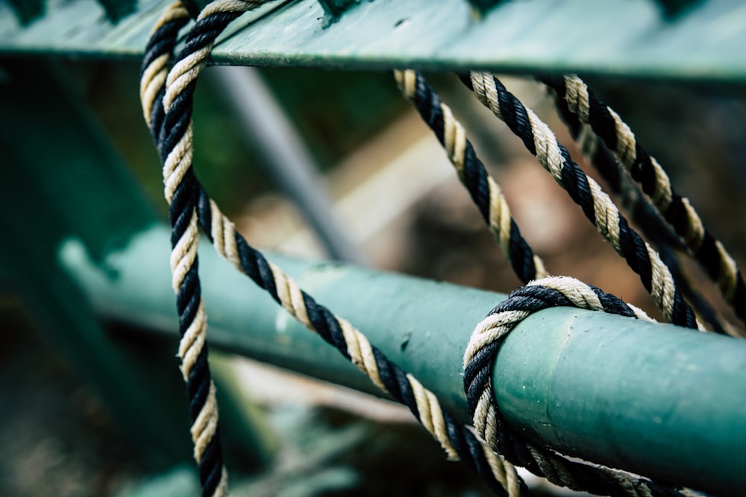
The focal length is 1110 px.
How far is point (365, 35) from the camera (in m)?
0.24
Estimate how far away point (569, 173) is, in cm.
26.7
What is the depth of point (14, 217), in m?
0.42
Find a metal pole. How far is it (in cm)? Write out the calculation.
Position in the image: (283, 153)
Endpoints: (226, 65), (357, 264)
Size in pixels = sqrt((357 - 226)^2 + (264 - 65)^2) = 238 px
Real size ≈ 16.0 cm
Depth = focal length * real size / size in pixels = 1110 * 16.0 / 238 = 74.6 cm
